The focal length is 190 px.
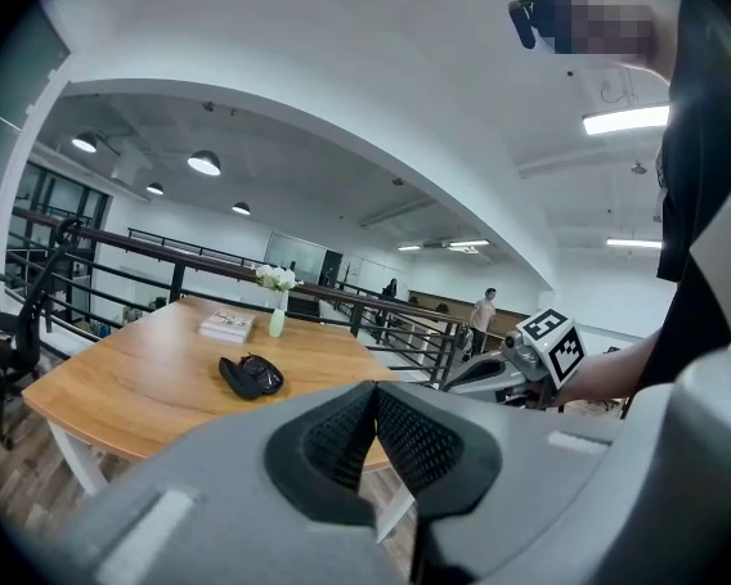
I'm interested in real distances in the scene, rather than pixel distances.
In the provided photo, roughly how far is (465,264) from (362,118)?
16.913 ft

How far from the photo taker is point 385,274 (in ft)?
19.415

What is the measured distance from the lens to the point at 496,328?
15.486 ft

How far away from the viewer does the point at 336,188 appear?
472.3 cm

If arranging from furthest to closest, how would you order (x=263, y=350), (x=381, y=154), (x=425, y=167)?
(x=425, y=167)
(x=381, y=154)
(x=263, y=350)

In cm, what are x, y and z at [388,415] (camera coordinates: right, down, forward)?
(1.1, 6.2, 8.8)

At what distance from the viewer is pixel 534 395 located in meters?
0.189

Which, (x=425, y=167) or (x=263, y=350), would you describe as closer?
(x=263, y=350)

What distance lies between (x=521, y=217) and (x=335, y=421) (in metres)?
3.819

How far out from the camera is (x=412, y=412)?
0.071 m

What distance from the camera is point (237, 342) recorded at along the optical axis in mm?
651

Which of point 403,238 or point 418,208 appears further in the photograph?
point 403,238

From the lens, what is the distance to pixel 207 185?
440.5 centimetres

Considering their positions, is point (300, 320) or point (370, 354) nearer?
point (370, 354)

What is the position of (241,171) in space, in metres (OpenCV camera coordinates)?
(-3.586, -3.432, 4.497)

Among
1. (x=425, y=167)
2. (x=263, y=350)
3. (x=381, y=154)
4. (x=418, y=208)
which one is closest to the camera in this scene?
(x=263, y=350)

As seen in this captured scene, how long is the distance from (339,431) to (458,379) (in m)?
0.234

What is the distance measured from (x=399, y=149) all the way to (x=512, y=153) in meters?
2.178

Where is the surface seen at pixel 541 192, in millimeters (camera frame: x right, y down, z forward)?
(3064, -1761, 2422)

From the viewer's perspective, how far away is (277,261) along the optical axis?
5487mm

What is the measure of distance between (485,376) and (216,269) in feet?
4.576

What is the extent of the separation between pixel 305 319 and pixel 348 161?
360.0cm

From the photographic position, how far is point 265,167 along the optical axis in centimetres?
422.5
